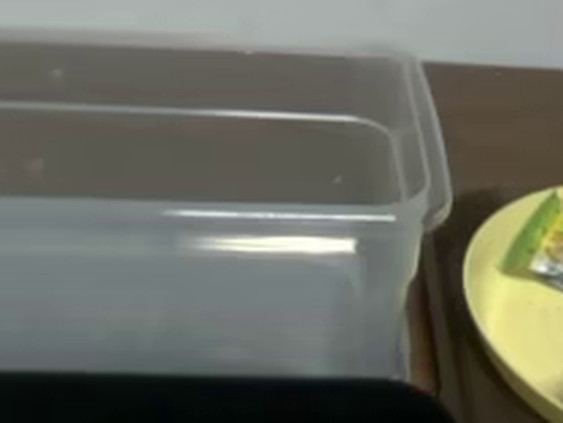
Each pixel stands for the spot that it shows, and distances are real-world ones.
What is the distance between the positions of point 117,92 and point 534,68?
330 mm

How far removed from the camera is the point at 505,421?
0.320 meters

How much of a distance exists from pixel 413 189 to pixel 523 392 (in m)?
0.096

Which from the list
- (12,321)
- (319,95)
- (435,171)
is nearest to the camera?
(435,171)

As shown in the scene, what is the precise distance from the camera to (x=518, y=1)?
578mm

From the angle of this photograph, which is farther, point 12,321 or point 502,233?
point 502,233

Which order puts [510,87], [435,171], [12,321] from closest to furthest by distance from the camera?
[435,171] < [12,321] < [510,87]

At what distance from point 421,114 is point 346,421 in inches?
4.26

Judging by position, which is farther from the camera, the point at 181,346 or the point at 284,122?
the point at 284,122

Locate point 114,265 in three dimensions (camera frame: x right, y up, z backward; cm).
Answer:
(-5.1, -1.6, -27.6)

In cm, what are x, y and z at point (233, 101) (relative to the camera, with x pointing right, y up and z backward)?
(-2.0, 4.8, -38.1)

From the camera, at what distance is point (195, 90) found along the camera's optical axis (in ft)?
1.250

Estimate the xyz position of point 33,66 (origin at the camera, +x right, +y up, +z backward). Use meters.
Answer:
(-0.106, 0.063, -0.385)

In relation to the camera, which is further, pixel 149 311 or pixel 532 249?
pixel 532 249

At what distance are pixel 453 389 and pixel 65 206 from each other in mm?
162

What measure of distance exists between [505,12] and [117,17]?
10.38 inches

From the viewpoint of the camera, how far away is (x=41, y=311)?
29.3cm

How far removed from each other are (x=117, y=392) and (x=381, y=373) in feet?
0.305

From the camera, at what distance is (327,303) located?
0.286m

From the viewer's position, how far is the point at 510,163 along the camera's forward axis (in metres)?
0.488

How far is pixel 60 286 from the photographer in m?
0.284

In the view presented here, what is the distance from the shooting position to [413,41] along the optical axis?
598 millimetres

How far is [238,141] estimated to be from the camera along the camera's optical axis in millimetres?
392
